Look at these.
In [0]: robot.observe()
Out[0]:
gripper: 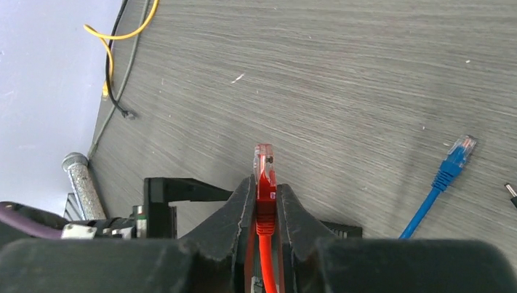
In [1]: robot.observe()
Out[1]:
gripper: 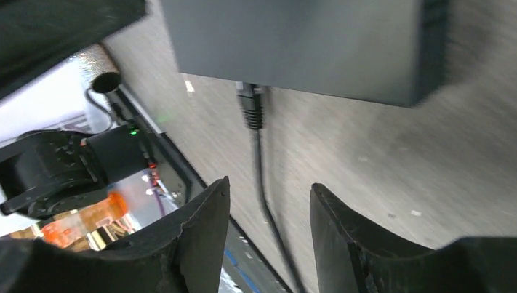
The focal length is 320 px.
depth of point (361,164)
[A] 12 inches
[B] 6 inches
B

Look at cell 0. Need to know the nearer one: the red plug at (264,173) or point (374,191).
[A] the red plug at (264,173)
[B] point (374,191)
A

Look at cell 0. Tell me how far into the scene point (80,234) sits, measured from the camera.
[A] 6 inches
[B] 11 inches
B

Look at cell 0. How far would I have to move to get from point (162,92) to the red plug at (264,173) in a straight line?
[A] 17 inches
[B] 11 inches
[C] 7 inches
A

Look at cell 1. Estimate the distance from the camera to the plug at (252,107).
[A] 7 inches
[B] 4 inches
A

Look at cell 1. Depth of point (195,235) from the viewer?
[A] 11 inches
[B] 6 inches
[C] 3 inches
C

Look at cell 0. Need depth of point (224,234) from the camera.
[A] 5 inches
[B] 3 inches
B

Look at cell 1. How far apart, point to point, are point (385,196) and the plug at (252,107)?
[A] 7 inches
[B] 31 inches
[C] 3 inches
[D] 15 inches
C

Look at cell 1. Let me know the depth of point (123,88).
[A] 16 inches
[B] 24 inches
A

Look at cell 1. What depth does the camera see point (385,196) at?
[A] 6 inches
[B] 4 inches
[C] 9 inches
A

